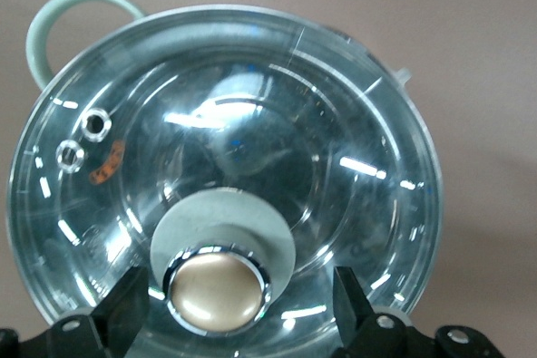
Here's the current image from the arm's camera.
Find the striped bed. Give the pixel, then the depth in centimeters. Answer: This image doesn't seem to have a striped bed in it.
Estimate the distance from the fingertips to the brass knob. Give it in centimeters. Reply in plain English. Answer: Straight-line range from the fingertips to the brass knob: 2.4 centimetres.
